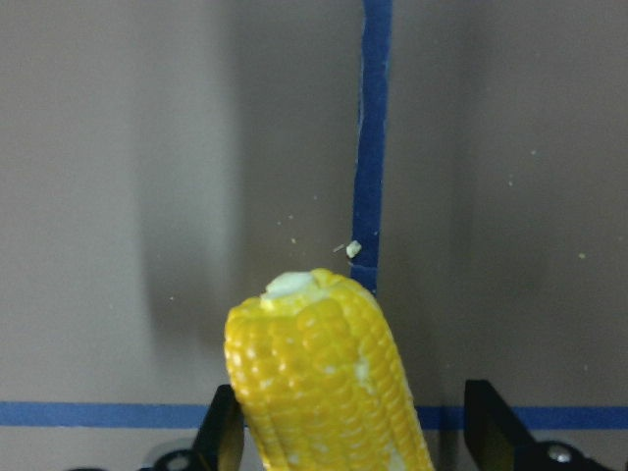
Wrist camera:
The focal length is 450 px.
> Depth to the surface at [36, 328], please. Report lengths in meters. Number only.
0.167
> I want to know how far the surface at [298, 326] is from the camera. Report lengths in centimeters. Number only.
13.0
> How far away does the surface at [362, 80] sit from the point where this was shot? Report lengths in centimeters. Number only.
15.5
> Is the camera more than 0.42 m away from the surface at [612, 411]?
no
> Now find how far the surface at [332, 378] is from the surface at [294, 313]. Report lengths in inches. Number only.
0.8
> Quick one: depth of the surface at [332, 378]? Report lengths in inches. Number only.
5.1
